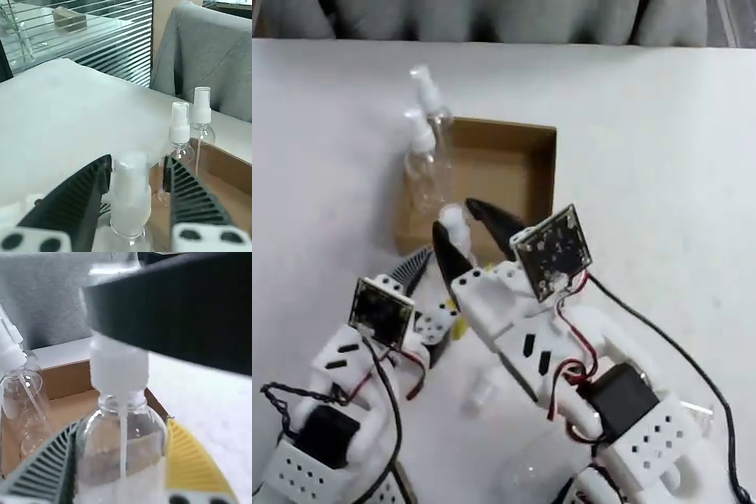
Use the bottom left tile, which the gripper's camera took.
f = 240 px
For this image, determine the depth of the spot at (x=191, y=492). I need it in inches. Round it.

The camera is 3 in from the spot at (x=191, y=492).

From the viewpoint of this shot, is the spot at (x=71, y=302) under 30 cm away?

nope

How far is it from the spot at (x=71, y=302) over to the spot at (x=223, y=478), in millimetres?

Estimated: 415 mm.

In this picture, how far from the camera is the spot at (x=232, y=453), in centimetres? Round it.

It's roughly 26 cm from the lens.

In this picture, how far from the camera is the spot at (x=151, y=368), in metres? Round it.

Approximately 0.40 m.

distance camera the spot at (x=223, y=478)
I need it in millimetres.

Roughly 85 mm.

